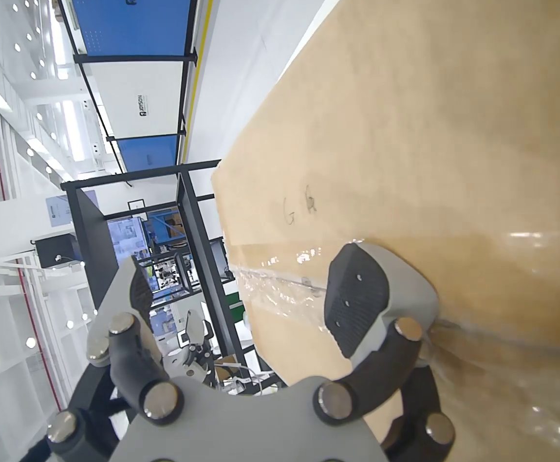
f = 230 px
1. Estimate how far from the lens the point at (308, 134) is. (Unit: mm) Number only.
121
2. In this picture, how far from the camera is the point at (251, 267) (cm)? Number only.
23.8
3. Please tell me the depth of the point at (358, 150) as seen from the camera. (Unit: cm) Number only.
9.9
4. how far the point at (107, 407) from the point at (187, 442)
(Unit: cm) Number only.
4.1
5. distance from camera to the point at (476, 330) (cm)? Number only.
7.7
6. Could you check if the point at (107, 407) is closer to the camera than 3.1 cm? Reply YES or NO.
NO.
